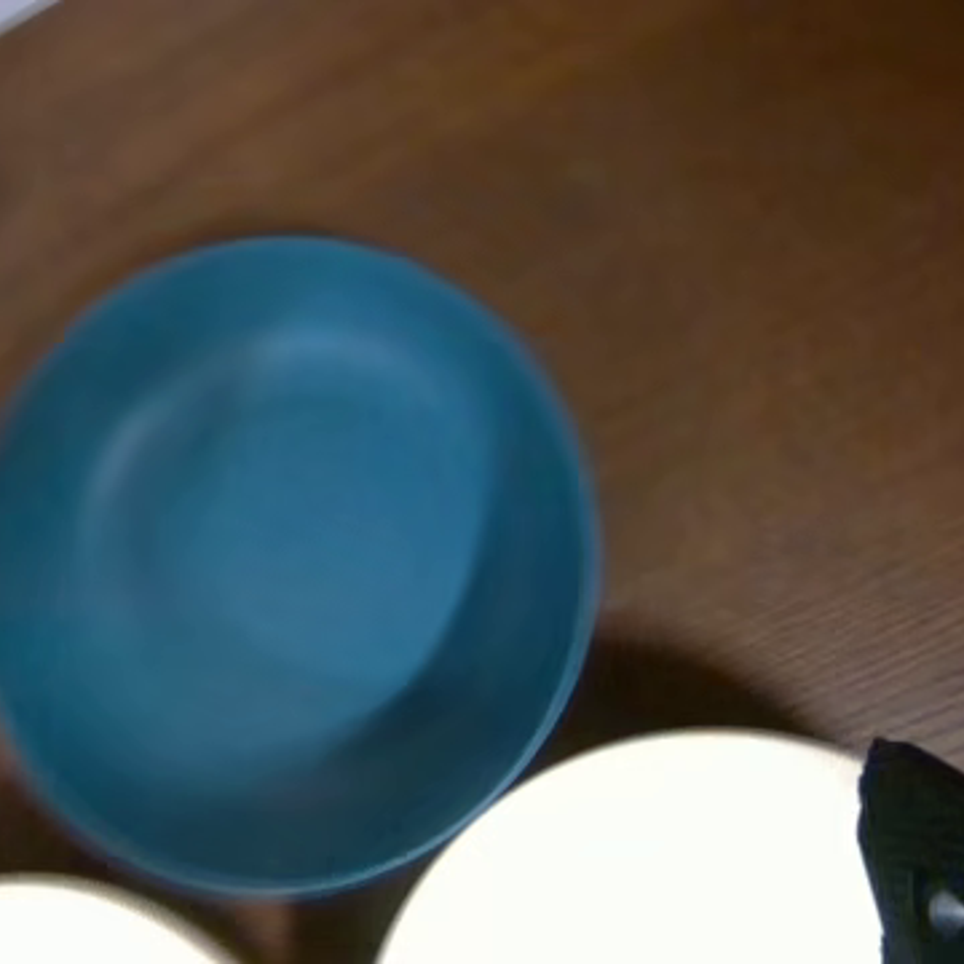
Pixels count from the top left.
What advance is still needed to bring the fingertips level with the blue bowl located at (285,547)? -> 20.4 centimeters
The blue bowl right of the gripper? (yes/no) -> no
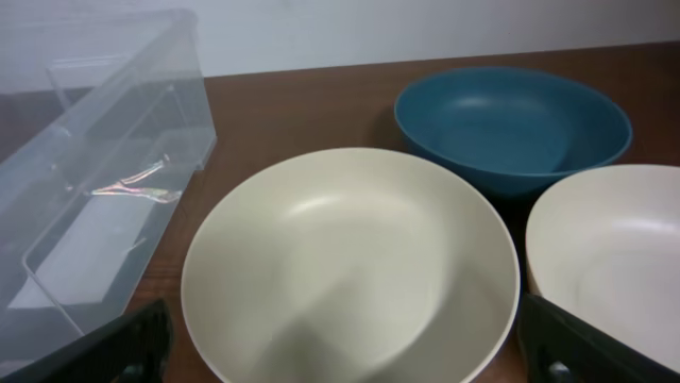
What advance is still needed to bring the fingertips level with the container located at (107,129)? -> 13.4 centimeters
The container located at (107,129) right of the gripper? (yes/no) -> no
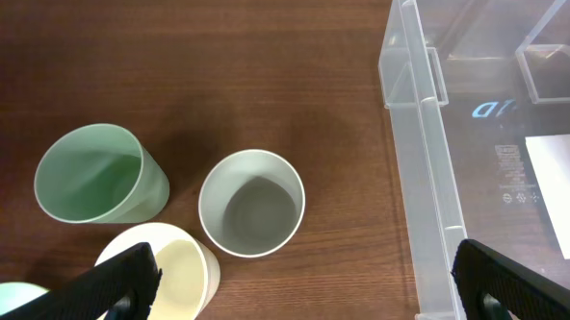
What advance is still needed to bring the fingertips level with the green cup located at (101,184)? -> 17.5 centimeters
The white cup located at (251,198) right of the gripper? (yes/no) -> no
